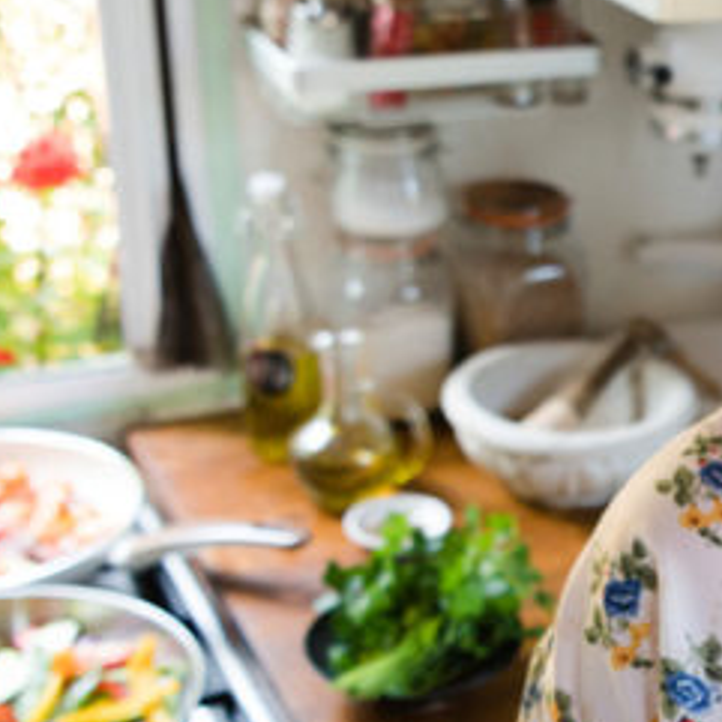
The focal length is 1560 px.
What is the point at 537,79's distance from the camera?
5.36ft

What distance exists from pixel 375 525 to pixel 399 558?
0.65ft

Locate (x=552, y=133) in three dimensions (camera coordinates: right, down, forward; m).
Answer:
(0.23, -0.27, 1.87)

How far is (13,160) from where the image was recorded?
177cm

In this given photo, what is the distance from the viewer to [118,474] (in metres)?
1.65

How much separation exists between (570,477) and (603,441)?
6 cm

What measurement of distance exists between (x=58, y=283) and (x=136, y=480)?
12.0 inches

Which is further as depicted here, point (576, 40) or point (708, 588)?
point (576, 40)

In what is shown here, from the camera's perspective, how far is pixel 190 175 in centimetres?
177

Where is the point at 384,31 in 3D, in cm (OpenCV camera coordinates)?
(3, -33, 157)

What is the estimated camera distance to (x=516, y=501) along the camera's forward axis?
64.3 inches

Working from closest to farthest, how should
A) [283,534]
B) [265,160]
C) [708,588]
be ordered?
1. [708,588]
2. [283,534]
3. [265,160]

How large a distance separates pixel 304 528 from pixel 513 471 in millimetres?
224

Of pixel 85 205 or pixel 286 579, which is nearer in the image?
pixel 286 579

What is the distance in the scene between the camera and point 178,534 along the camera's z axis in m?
1.51

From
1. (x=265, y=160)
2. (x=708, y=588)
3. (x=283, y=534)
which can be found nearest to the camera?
(x=708, y=588)

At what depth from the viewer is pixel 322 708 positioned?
4.38 feet

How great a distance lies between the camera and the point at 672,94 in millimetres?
1606

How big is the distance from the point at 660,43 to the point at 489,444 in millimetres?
449

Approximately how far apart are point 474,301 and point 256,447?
304 millimetres

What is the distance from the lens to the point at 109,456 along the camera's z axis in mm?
1668

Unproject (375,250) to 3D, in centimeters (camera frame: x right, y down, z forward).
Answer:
(2, -12, 176)
